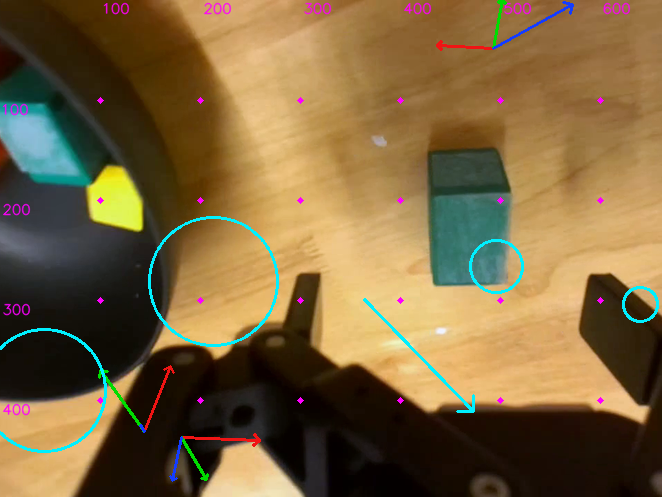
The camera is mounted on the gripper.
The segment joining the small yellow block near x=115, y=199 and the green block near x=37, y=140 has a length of 1.4 inches.
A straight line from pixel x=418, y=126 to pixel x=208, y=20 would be 3.4 inches long.
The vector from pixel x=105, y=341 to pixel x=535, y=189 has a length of 7.5 inches.
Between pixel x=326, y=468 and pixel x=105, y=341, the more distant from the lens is pixel x=105, y=341.
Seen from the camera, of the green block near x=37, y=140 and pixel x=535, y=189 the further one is pixel x=535, y=189.
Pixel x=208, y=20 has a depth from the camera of 7.2 inches.
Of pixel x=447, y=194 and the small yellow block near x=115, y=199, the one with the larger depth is the small yellow block near x=115, y=199.
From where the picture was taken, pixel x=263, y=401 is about 4.5 inches away.
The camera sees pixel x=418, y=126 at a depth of 7.7 inches.
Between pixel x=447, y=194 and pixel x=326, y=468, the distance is 4.0 inches.
